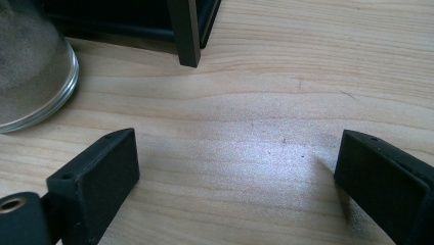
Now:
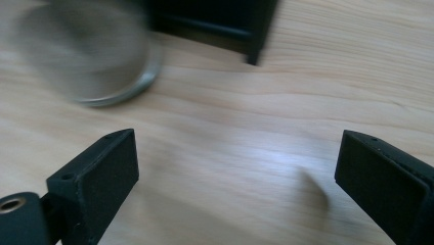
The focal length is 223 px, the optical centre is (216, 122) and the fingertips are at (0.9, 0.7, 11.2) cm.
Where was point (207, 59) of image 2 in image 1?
[137, 65]
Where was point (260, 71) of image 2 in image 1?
[198, 73]
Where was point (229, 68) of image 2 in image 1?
[162, 73]
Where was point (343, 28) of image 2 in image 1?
[287, 16]
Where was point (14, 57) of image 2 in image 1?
out of view
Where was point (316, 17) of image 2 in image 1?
[259, 7]
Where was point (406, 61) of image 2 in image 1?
[354, 46]
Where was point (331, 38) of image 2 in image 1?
[274, 28]
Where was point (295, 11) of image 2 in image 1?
[236, 3]
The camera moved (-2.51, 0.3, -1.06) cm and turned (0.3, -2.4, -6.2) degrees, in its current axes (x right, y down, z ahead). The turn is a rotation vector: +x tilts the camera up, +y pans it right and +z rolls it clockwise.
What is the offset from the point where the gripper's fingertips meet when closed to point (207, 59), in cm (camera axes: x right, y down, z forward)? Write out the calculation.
In image 1: (137, 65)
Lens distortion: small
Without the rotation = (137, 65) rotated by (-0.3, 2.4, 6.2) degrees = (154, 59)
Parallax in x = 154 − 207 = -53 px
Pixels from centre = 154 − 216 = -62 px
Depth = (focal length × move right − pixels from centre × move ahead) / parallax = (223 × (-2.51) − (-62) × (-1.06)) / (-53) = (-559.73 − 65.72) / (-53) = -625.45 / (-53) = 11.8 cm
Right of the camera = (x − centre x) × depth / focal length = (207 − 216) × 11.8 / 223 = -0.5 cm
Down from the camera = (y − centre y) × depth / focal length = (59 − 122) × 11.8 / 223 = -3.3 cm
Offset = (right, down, depth) − fingertips = (-0.5, -3.3, 11.8) − (0.9, 0.7, 11.2) = (-1.4, -4.0, 0.6) cm
Between the fingers? no
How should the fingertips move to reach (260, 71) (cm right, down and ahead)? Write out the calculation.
In image 1: (198, 73)
Lens distortion: small
Without the rotation = (198, 73) rotated by (-0.3, 2.4, 6.2) degrees = (213, 73)
Parallax in x = 213 − 260 = -47 px
Pixels from centre = 213 − 216 = -3 px
Depth = (focal length × move right − pixels from centre × move ahead) / parallax = (223 × (-2.51) − (-3) × (-1.06)) / (-47) = (-559.73 − 3.18) / (-47) = -562.91 / (-47) = 12.0 cm
Right of the camera = (x − centre x) × depth / focal length = (260 − 216) × 12.0 / 223 = 2.4 cm
Down from the camera = (y − centre y) × depth / focal length = (71 − 122) × 12.0 / 223 = -2.7 cm
Offset = (right, down, depth) − fingertips = (2.4, -2.7, 12.0) − (0.9, 0.7, 11.2) = (1.5, -3.4, 0.8) cm
Between the fingers? no
